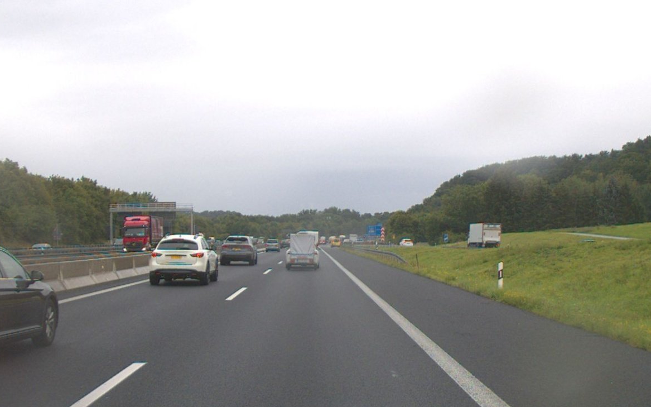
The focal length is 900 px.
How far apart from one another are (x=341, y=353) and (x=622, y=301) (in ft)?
44.4

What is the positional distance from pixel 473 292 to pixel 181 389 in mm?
18974

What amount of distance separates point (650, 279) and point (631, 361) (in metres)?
15.3

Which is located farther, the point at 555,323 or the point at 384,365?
the point at 555,323

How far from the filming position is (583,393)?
9224 millimetres

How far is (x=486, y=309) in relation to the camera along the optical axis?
2023cm

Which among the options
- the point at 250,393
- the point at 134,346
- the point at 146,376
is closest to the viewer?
the point at 250,393

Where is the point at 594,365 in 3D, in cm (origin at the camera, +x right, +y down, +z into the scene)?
(338, 193, 1120)

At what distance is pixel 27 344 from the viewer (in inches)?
471

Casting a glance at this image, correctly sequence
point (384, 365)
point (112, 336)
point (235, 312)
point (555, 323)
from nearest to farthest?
point (384, 365)
point (112, 336)
point (555, 323)
point (235, 312)

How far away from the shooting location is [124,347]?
12850 mm

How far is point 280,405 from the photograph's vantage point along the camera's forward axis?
845 cm

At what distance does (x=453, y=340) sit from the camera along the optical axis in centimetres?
1423

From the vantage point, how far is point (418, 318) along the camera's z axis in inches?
707

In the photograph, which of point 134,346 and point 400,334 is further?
point 400,334

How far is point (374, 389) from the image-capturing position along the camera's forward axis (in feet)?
30.6

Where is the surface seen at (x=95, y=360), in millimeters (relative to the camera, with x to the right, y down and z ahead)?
(-2917, 1903, 11393)

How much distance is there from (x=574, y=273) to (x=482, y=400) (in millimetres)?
25210

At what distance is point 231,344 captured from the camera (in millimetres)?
13351

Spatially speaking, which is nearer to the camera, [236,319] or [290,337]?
[290,337]

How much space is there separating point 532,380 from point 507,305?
12.3 meters

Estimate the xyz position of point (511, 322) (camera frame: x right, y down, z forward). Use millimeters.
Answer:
(3589, 2196, 17281)

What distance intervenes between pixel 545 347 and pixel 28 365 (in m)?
7.20
